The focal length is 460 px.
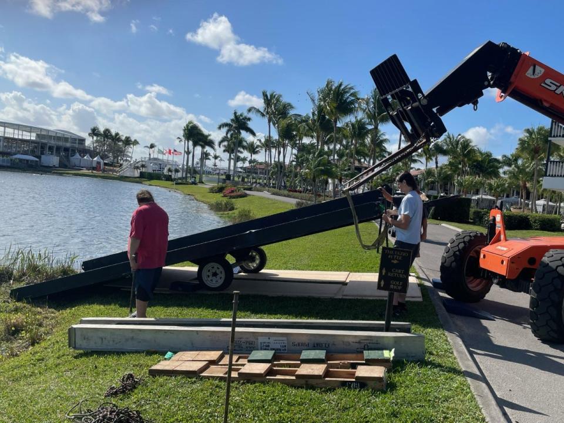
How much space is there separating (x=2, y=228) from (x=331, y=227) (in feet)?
57.8

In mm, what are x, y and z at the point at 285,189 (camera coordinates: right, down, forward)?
(634, -3656, 76250)

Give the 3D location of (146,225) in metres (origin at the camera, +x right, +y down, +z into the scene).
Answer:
(-1.85, 0.19, 6.29)

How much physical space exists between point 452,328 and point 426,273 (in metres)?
4.36

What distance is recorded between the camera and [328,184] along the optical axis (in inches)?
2411

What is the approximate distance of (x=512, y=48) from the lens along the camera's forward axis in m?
6.47

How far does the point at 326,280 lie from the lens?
870cm

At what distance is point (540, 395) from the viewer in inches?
170

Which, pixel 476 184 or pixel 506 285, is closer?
pixel 506 285

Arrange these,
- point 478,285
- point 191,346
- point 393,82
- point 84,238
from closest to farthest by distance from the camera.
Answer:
1. point 191,346
2. point 393,82
3. point 478,285
4. point 84,238

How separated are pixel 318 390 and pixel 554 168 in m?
29.9

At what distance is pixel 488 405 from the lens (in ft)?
13.0

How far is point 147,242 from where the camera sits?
20.7ft

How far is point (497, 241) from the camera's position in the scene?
714 cm

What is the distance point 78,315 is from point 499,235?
694 cm

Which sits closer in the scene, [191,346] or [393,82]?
[191,346]

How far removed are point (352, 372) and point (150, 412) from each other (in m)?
1.87

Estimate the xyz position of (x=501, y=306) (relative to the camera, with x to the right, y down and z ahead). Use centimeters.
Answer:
(369, 161, 773)

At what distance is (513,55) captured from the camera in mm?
6504

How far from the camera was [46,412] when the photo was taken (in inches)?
161

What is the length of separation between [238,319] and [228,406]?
206 cm

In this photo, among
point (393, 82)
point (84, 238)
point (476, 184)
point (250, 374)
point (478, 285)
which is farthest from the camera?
point (476, 184)

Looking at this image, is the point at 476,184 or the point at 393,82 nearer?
the point at 393,82
